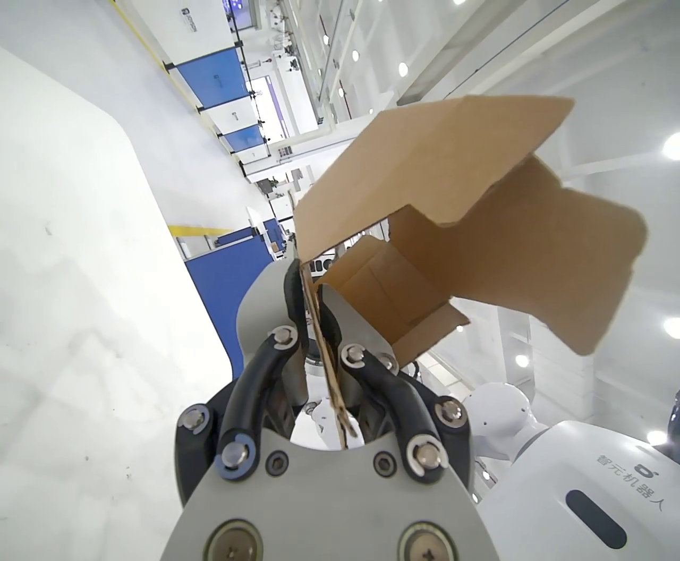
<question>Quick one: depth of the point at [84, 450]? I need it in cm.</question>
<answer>21 cm.</answer>
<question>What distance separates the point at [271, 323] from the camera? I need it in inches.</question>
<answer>4 in.</answer>
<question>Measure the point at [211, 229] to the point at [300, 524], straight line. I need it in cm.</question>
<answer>333 cm.</answer>
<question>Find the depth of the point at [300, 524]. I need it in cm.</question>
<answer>5 cm.</answer>
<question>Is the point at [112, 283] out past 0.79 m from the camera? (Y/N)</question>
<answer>N.</answer>
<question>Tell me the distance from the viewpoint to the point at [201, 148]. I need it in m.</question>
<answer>3.70 m.</answer>
